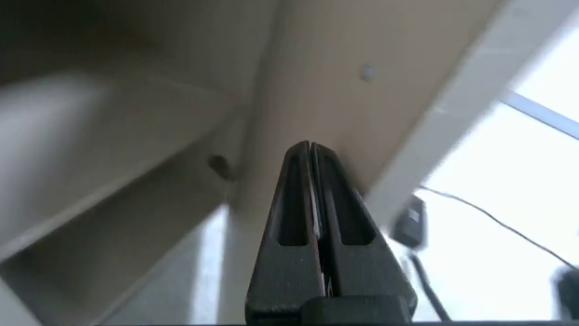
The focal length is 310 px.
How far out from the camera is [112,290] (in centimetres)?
48.1

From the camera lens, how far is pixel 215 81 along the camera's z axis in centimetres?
53.2

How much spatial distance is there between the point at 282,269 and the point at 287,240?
0.011 m

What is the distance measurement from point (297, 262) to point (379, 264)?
0.021 metres

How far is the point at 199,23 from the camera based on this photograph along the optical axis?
1.613ft

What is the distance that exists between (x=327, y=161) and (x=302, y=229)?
0.033 m

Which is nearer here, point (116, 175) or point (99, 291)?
point (116, 175)

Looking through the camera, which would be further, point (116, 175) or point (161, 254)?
point (161, 254)

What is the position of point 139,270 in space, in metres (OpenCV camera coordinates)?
(-0.258, 0.185, 0.515)

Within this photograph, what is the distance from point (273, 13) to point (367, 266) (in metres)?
0.425

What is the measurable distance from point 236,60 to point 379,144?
1.419ft

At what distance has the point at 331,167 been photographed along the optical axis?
4.41 inches

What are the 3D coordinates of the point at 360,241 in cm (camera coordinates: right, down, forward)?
(2.0, 2.2, 8.6)

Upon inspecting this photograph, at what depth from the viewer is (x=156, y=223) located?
587 millimetres

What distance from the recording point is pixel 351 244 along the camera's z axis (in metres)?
0.085

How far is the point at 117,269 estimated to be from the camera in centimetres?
50.4

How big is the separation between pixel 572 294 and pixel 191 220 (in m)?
0.597

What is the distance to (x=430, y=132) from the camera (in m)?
0.097

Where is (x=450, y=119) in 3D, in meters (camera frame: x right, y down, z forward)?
(0.050, -0.013, 0.095)

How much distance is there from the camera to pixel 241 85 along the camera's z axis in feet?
1.690
